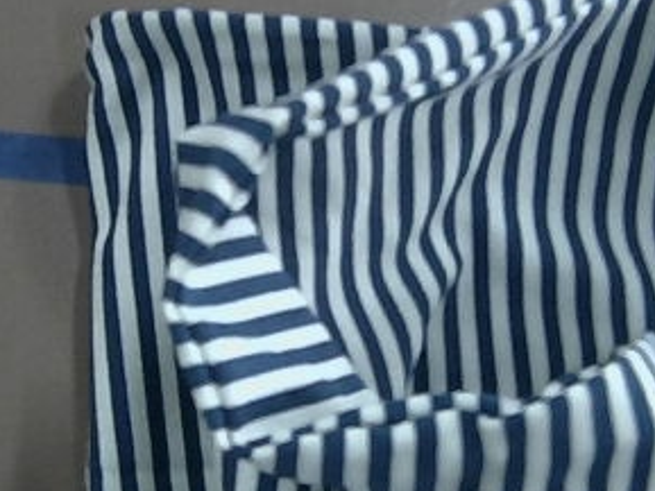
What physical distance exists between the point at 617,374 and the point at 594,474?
18mm

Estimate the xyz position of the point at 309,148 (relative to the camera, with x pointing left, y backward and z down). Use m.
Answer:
(0.003, -0.203, -0.019)

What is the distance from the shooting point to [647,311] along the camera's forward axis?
21.0 cm

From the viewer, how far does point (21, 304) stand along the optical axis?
0.200 m

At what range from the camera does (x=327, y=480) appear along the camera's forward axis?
164 mm

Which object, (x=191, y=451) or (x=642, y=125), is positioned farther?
(x=642, y=125)

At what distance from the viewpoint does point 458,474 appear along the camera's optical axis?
170 mm

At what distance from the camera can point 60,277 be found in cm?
20.2

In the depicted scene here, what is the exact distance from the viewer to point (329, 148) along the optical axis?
20.4 centimetres

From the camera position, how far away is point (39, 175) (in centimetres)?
20.8

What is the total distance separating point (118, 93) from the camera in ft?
0.675

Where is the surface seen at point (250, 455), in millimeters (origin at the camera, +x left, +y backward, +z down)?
(12, -167, 34)

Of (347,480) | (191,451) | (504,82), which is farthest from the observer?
(504,82)

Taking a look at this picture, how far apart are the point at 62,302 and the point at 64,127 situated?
0.118 ft

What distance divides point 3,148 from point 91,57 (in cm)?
2.5

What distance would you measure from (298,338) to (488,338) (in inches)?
1.72

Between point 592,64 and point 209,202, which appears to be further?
point 592,64

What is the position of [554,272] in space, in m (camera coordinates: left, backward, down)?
(-0.045, -0.209, 0.005)

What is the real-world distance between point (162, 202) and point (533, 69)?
0.081 m

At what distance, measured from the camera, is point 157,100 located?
0.207 m

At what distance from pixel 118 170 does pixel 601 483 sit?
0.106 m

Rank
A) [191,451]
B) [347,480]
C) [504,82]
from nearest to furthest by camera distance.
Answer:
[347,480] < [191,451] < [504,82]
